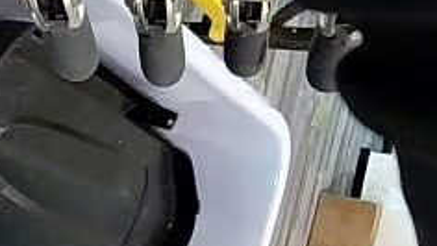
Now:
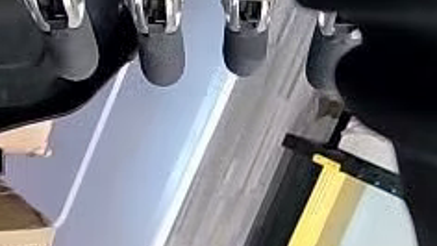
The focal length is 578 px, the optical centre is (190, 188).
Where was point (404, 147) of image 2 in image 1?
on the gripper
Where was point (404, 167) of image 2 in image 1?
on the gripper
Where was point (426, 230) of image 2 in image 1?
on the gripper
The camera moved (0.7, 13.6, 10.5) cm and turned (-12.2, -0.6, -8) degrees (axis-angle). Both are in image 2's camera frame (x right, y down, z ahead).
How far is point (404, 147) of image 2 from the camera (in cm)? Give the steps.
In image 1: it moves with the camera, so can't triangulate
Depth ≈ 6.1 cm
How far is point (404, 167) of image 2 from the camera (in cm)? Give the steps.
In image 1: it moves with the camera, so can't triangulate
Depth ≈ 6.5 cm
